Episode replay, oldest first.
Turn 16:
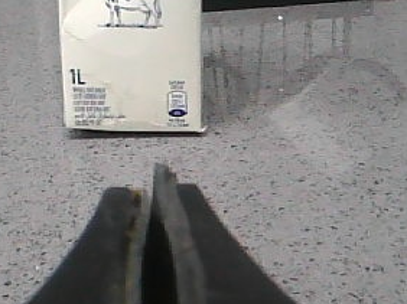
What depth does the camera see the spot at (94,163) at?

around 36 cm

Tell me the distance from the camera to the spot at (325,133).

around 38 cm

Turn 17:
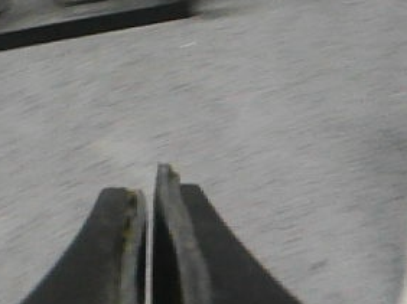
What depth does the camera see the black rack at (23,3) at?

around 50 cm

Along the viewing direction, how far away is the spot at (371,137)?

around 40 cm

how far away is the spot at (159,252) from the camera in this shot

around 11 cm

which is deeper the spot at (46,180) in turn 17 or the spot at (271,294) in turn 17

the spot at (46,180) in turn 17

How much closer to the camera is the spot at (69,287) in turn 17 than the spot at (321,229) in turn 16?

22 cm

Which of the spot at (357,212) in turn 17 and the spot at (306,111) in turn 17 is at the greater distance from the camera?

the spot at (306,111) in turn 17

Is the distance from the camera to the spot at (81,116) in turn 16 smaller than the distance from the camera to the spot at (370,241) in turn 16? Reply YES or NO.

NO

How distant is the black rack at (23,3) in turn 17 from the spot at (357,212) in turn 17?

around 29 cm

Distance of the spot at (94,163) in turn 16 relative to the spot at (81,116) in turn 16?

around 3 cm

